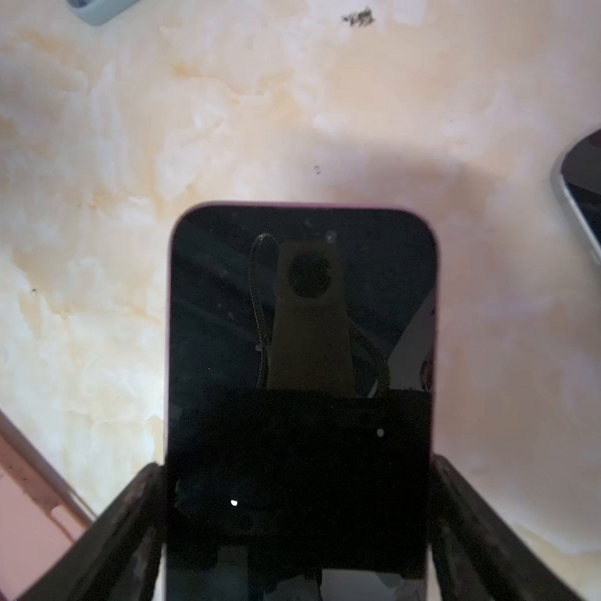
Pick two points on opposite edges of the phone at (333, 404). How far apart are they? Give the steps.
Actual span: about 6.8 cm
Endpoints: (167, 401), (432, 407)
Apparent span = sqrt((432 - 167)^2 + (407 - 401)^2) = 265 px
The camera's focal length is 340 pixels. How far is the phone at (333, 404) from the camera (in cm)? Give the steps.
Distance from the camera = focal length * actual span / apparent span = 340 * 6.8 / 265 = 8.7 cm
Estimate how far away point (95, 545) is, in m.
0.07
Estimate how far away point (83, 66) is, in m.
0.18
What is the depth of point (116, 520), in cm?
7.1
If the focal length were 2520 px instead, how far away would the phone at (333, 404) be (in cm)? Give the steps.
Distance from the camera = focal length * actual span / apparent span = 2520 * 6.8 / 265 = 64.7 cm
